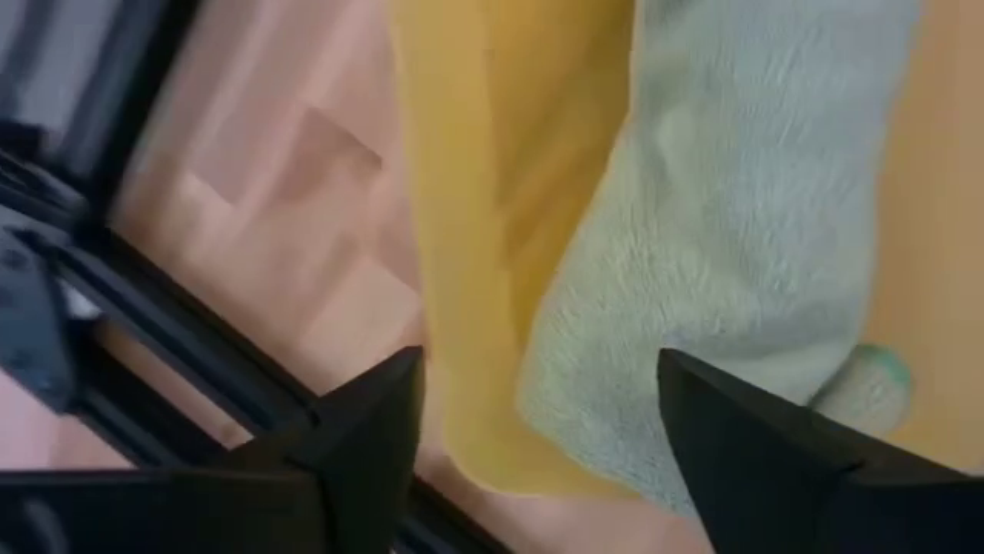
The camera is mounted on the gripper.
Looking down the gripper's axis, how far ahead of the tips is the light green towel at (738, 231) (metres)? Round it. Roughly 0.02 metres.
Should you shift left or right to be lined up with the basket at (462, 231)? Left.
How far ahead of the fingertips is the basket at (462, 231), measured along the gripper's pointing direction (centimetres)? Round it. Roughly 8 centimetres.
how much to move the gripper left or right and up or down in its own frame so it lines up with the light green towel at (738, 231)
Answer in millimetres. Right: 47 millimetres / up: 26 millimetres.
